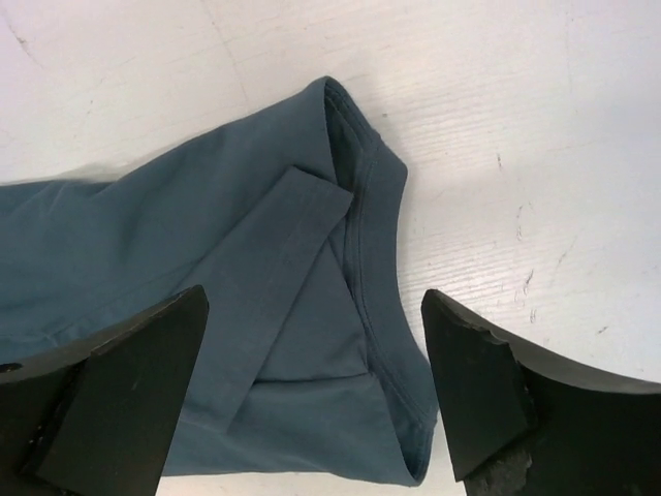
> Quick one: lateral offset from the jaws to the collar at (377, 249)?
1.4 inches to the right
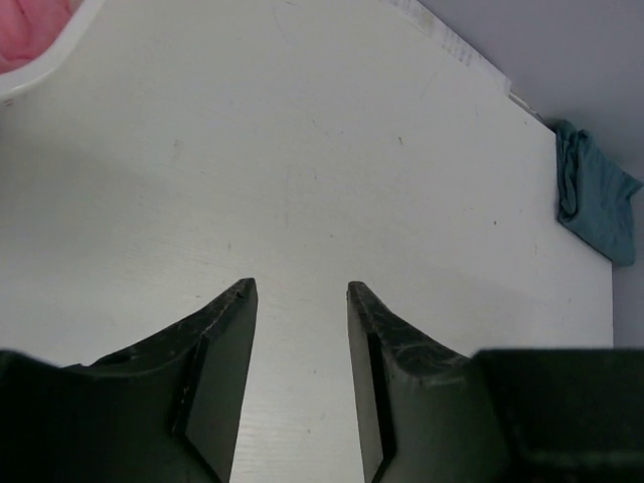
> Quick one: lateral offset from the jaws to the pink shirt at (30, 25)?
7.4 inches to the left
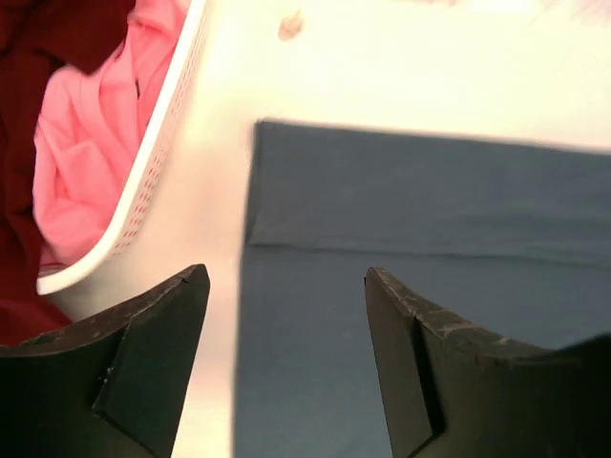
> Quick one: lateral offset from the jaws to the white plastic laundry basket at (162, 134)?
4.1 inches to the left
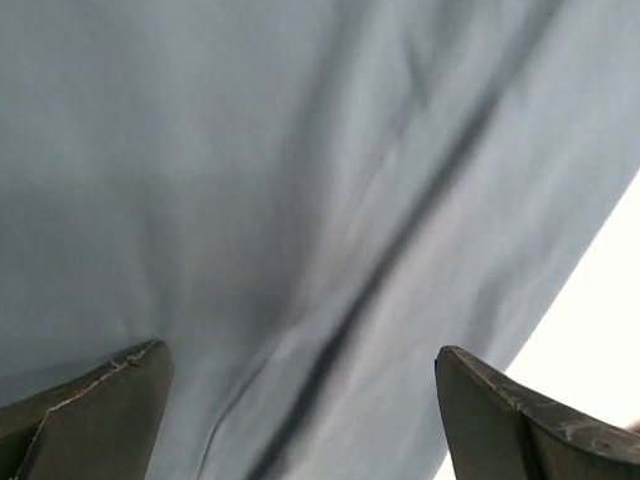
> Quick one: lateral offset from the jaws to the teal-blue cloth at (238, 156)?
0.6 inches to the left
